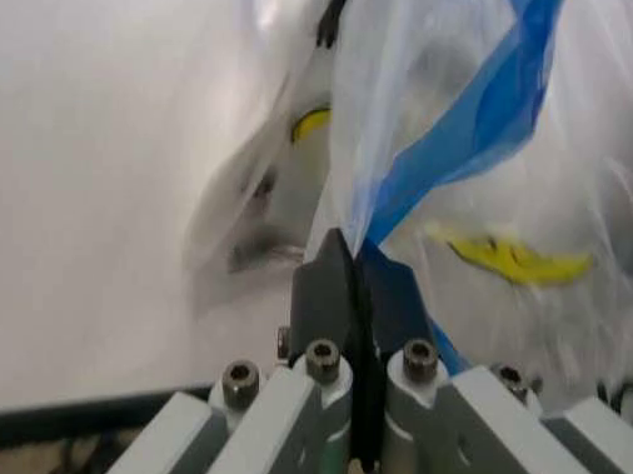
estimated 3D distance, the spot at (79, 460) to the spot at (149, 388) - 10.7 cm
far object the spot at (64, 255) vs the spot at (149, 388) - the spot at (149, 388)
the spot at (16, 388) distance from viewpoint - 47.0 cm
